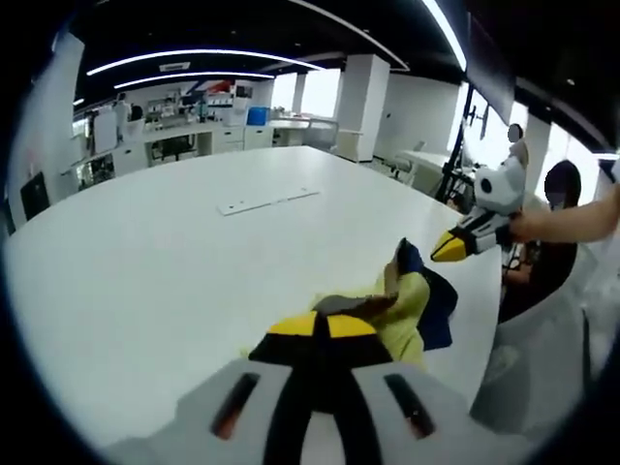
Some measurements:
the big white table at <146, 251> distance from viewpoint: 28.7 cm
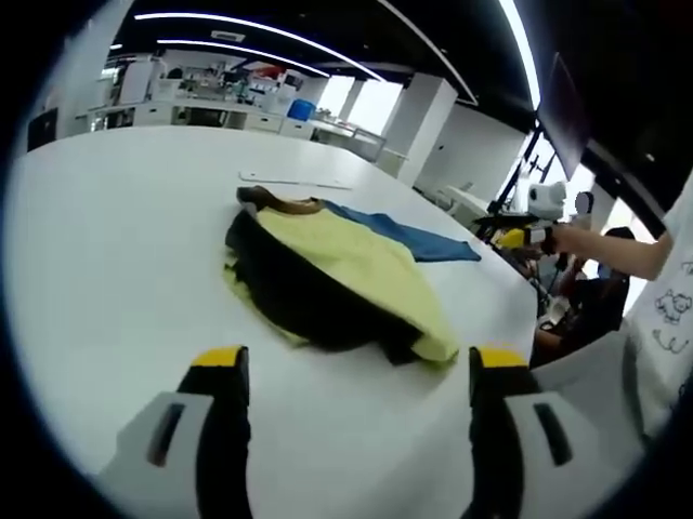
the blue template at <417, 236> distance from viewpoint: 49.9 cm
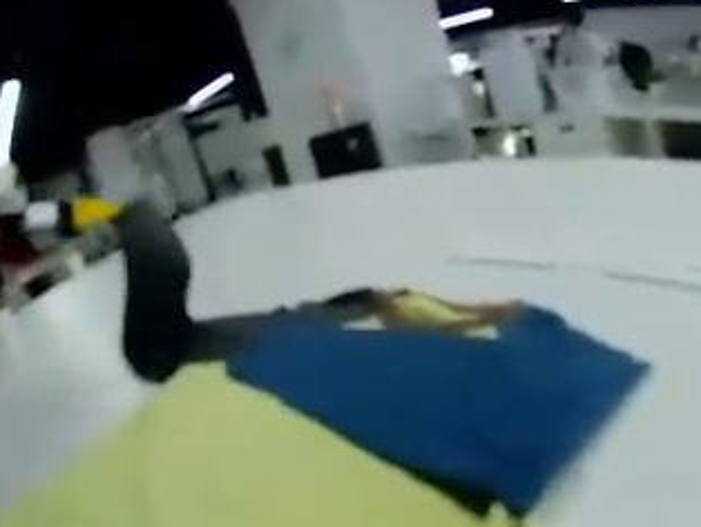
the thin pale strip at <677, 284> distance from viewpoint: 33.6 cm
